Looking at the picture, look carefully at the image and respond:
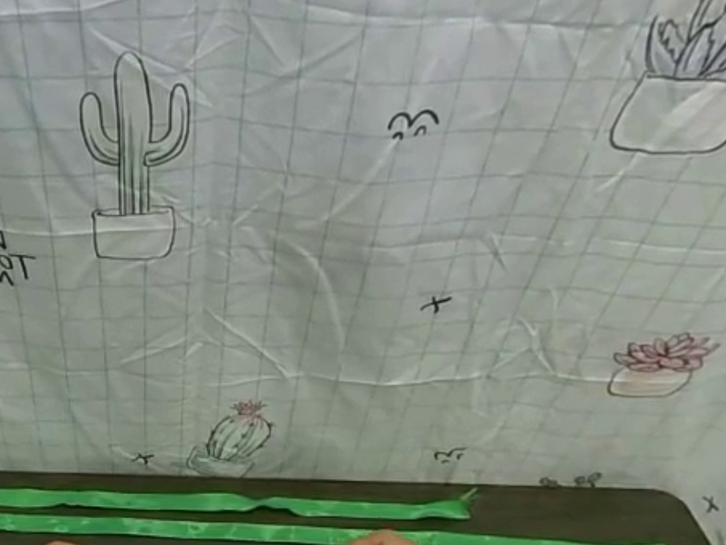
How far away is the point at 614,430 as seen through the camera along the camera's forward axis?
0.773 metres

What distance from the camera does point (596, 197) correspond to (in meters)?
0.616

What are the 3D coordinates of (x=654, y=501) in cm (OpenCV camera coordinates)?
(28.4, 25.6, 84.3)

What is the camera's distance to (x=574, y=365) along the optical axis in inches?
28.08

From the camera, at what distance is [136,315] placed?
595 millimetres

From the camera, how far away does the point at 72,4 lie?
17.36 inches

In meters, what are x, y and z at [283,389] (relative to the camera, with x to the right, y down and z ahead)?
(-0.067, 0.112, 0.680)

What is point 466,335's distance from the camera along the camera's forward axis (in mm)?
680

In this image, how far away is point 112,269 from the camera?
22.09 inches

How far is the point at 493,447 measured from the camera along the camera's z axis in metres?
0.778

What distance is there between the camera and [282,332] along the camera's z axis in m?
0.640

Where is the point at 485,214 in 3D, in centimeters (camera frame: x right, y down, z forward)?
(8.2, -4.3, 60.3)

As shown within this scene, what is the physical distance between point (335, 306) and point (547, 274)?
6.32 inches
